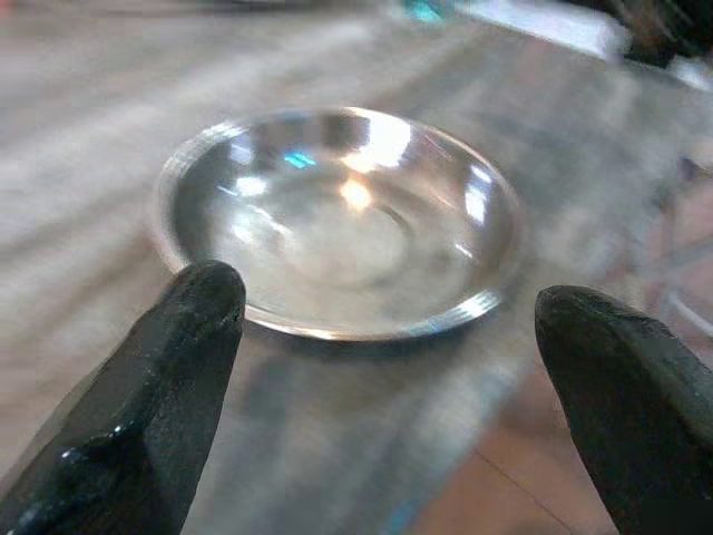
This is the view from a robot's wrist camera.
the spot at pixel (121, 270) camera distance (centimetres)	20
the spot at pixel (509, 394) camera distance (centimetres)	18
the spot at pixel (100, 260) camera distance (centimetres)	20
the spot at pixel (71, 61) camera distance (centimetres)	34
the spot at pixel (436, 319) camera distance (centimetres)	17
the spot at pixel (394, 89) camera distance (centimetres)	37
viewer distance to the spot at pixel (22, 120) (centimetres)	28
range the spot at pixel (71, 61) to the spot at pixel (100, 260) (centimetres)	24
